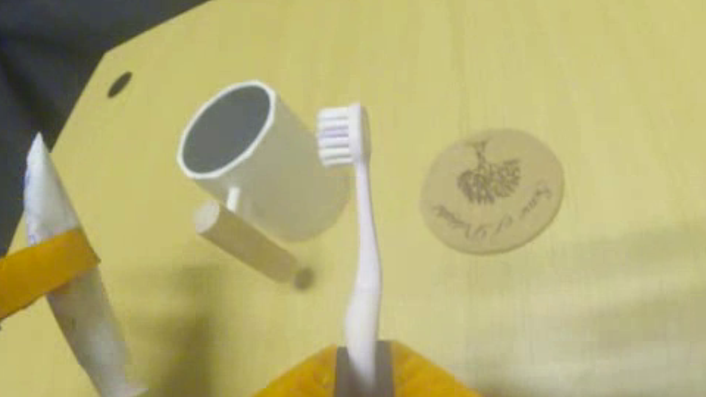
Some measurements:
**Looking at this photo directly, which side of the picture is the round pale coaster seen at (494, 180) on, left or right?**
right

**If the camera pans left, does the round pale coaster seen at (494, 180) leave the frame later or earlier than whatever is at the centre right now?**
earlier

